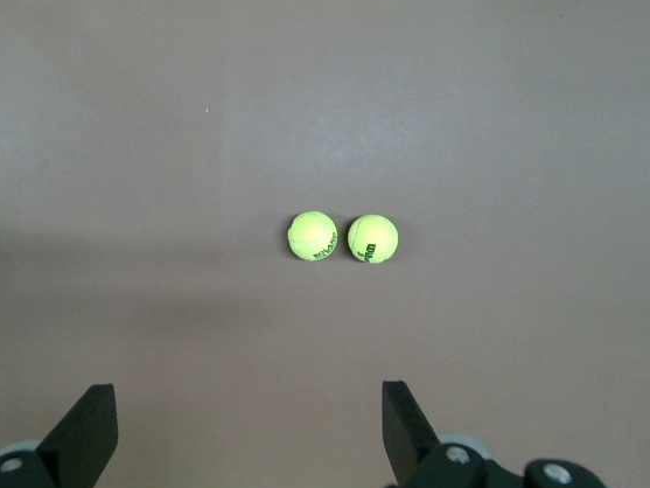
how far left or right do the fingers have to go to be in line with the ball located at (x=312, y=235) Right 2.3 inches
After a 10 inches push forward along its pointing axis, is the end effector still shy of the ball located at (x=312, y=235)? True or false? True
